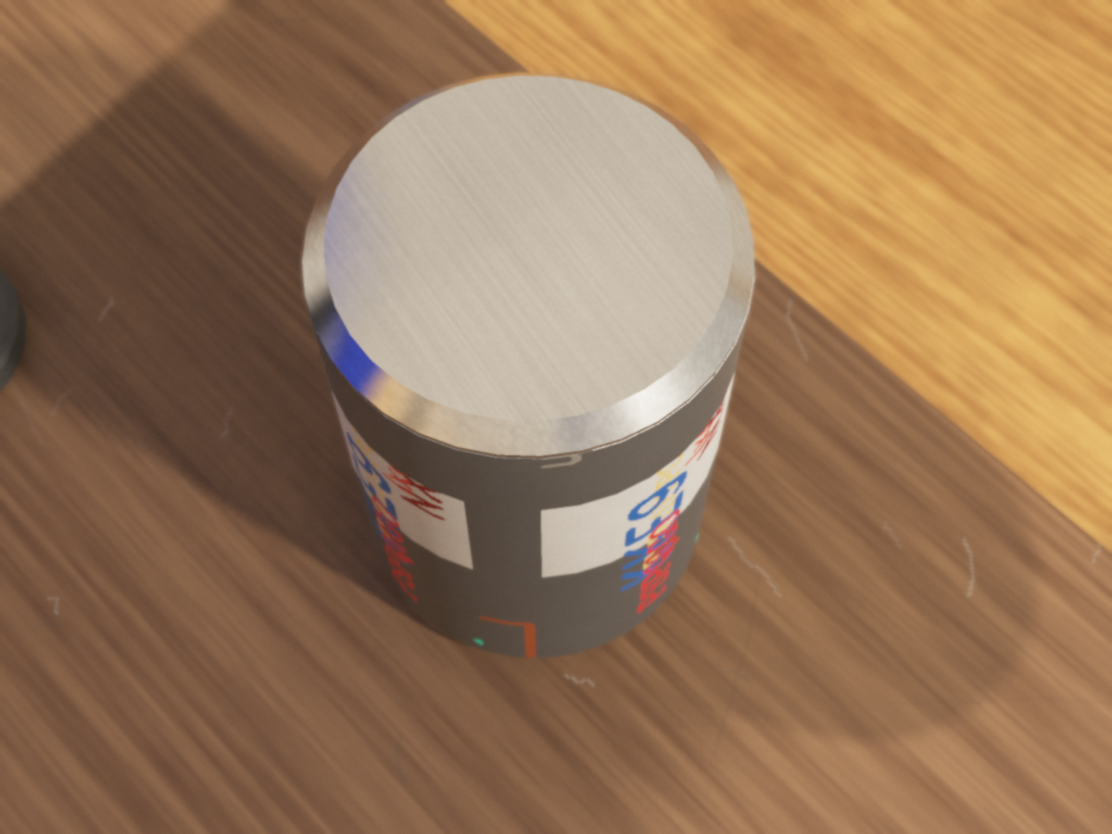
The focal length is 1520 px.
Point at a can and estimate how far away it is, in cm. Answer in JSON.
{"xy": [531, 350], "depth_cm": 23.5}
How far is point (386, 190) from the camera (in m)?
0.249
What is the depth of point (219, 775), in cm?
31.6
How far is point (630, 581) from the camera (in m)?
0.296
